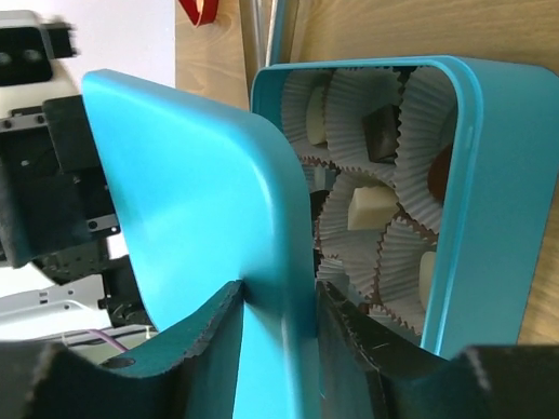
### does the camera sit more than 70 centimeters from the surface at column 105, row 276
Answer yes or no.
no

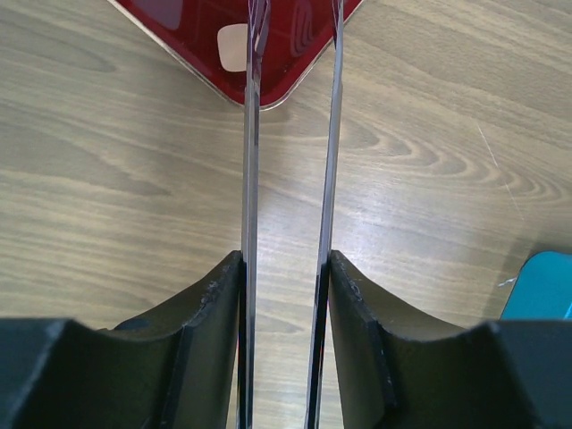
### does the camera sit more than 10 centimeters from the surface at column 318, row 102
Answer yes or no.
yes

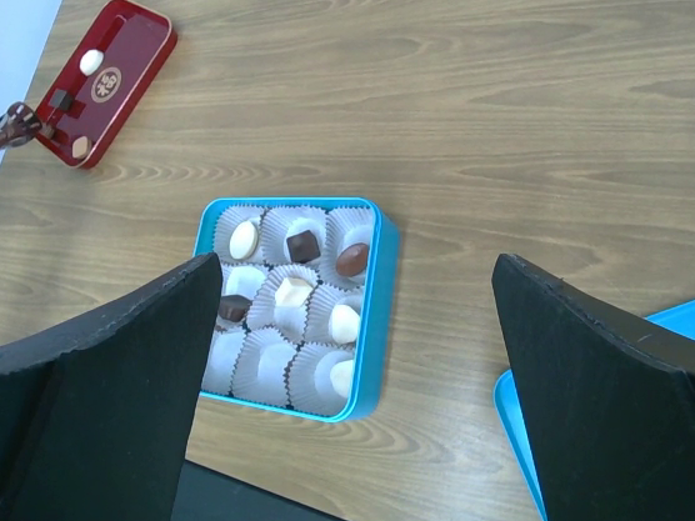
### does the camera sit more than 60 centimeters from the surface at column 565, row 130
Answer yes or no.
no

